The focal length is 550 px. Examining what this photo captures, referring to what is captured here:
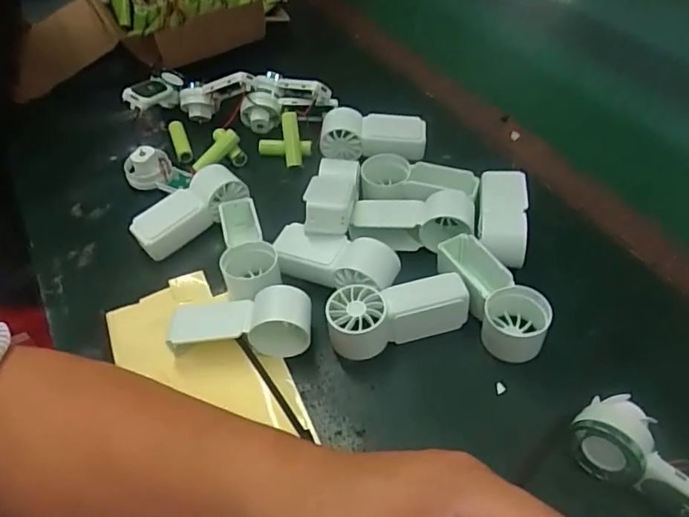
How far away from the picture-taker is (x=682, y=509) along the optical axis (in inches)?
10.93

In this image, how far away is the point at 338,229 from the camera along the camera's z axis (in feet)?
1.312

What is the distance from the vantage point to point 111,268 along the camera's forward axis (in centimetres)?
44.7

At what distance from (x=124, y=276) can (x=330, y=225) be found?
0.175 metres

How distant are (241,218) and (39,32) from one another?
0.475 m

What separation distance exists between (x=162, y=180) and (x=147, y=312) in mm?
140

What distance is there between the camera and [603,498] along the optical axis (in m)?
0.301

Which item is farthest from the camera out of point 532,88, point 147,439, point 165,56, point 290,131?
point 532,88

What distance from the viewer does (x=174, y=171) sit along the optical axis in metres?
0.498

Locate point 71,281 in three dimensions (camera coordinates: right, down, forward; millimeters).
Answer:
(-215, 18, 437)

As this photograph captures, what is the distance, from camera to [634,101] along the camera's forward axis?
2.517ft

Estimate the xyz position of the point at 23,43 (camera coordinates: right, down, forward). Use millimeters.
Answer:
(-406, -272, 701)

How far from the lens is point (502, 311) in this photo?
1.237 ft

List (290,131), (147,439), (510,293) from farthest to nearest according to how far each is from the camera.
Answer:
(290,131) → (510,293) → (147,439)

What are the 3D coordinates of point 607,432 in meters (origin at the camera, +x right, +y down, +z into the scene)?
(0.137, 0.091, 0.290)

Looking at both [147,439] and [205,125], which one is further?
[205,125]

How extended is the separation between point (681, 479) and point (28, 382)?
1.093 ft

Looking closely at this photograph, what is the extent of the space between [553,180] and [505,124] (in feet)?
0.311

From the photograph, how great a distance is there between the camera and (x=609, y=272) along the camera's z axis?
0.418 meters

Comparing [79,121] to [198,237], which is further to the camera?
[79,121]

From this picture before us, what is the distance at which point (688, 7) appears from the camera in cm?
77.6

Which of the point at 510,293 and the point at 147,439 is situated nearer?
the point at 147,439

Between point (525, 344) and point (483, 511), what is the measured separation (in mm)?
155
